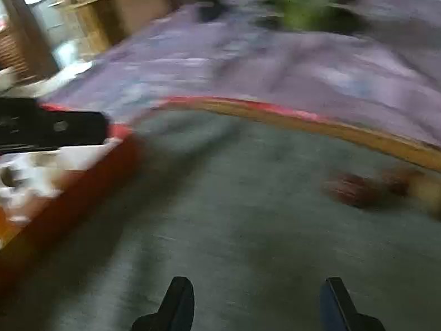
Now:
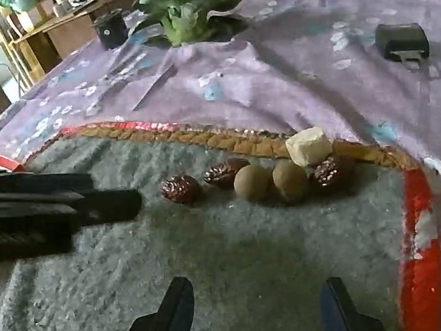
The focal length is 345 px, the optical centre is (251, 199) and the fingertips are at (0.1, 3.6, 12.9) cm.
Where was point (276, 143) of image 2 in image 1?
out of view
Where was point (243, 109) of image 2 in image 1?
[399, 115]
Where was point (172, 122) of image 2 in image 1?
[322, 114]
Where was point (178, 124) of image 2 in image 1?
[330, 117]
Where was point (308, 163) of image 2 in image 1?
out of view
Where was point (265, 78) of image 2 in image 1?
[416, 86]
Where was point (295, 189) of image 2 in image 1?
out of view
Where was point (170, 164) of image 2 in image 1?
[332, 160]
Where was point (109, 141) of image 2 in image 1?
[246, 122]
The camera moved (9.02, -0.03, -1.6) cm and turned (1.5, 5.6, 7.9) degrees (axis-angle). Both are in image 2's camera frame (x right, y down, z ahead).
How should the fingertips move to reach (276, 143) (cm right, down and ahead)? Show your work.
Same point in image 1: out of view, so can't triangulate
Depth by eye ≈ 23.7 cm
Right of the camera = (x - centre x) × depth / focal length = (276 - 251) × 23.7 / 345 = 1.7 cm
Down from the camera = (y - centre y) × depth / focal length = (143 - 199) × 23.7 / 345 = -3.8 cm
From the fingertips = (right, down, depth) - fingertips = (1.7, -3.8, 23.7) - (0.1, 3.6, 12.9) = (1.6, -7.4, 10.8) cm
Between the fingers? no
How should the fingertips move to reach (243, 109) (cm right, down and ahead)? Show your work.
Same point in image 1: (399, 115)
Lens distortion: too large to triangulate
Depth by eye ≈ 27.8 cm
Right of the camera ≈ -0.7 cm
Down from the camera ≈ -7.4 cm
From the fingertips = (right, down, depth) - fingertips = (-0.7, -7.4, 27.8) - (0.1, 3.6, 12.9) = (-0.8, -11.0, 14.9) cm
Between the fingers? no
